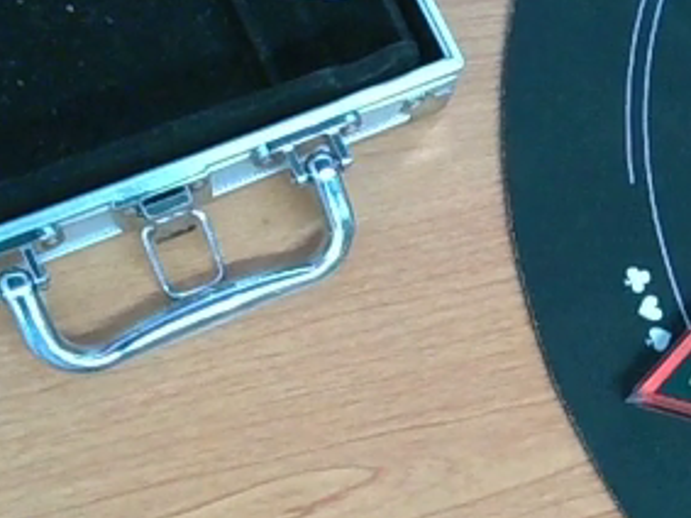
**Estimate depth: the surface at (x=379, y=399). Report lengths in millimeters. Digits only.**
303

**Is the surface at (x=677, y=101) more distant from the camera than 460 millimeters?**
no

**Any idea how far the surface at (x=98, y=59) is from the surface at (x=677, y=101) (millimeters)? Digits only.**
200

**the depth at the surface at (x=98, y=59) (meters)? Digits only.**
0.322

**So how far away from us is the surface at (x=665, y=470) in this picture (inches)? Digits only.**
11.9

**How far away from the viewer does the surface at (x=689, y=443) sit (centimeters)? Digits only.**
30.5

